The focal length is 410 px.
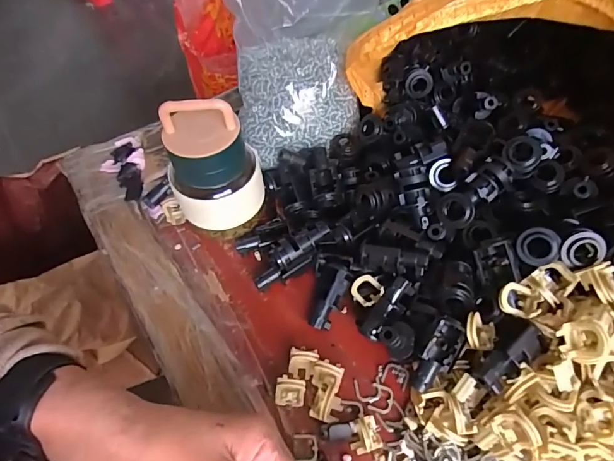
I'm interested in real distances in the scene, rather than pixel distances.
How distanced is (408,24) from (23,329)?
0.34m

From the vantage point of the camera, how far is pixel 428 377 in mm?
276

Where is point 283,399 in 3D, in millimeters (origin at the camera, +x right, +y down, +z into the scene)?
(-17, 124, 302)

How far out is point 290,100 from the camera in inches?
14.41

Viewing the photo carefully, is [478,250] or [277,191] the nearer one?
[478,250]

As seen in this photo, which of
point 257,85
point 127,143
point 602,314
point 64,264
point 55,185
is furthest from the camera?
point 55,185

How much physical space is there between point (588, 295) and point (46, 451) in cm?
35.8

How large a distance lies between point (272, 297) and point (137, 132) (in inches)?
9.61

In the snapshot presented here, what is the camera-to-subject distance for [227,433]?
22.2 centimetres

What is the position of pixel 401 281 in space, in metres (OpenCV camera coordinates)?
(0.072, 0.039, 0.312)

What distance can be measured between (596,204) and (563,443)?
0.17 m

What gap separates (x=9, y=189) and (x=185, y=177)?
0.54 m

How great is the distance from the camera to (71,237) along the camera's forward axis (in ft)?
2.51

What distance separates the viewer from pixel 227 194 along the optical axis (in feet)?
1.10

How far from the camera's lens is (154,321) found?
13.01 inches

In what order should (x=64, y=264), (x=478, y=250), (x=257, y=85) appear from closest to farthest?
(x=478, y=250), (x=257, y=85), (x=64, y=264)

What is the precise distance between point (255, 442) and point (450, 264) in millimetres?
185

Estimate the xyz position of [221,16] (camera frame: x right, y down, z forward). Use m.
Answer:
(-0.164, -0.409, 0.778)

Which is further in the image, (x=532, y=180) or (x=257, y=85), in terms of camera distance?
(x=257, y=85)

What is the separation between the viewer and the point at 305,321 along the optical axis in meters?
0.34

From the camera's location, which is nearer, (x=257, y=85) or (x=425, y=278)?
(x=425, y=278)

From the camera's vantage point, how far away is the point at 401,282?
1.022 ft

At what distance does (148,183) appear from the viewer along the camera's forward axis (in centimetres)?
40.8
